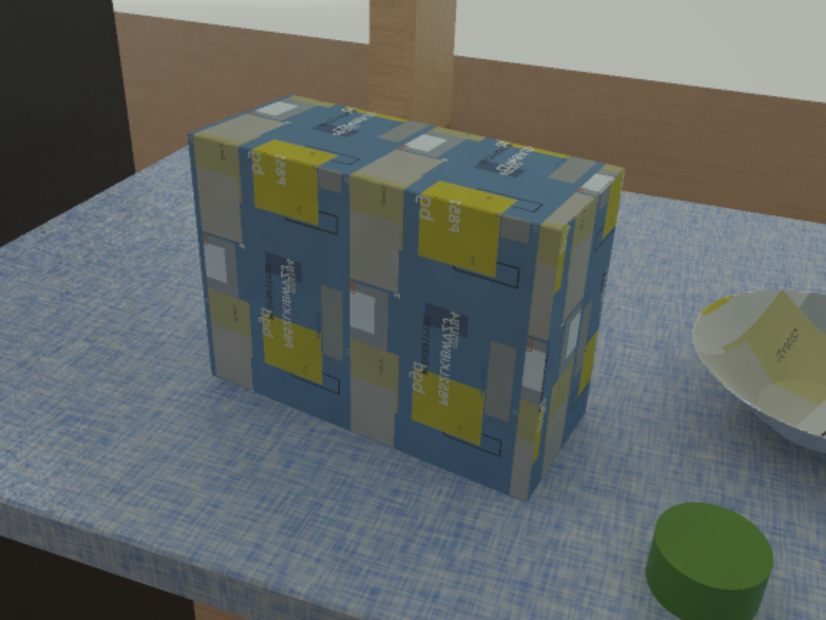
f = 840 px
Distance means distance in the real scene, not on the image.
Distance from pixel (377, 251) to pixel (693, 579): 216 millimetres
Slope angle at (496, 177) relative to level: 0°
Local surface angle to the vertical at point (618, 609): 90°
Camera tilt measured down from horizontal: 31°
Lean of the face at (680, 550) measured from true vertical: 90°
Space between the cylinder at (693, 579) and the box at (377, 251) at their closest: 68 millimetres
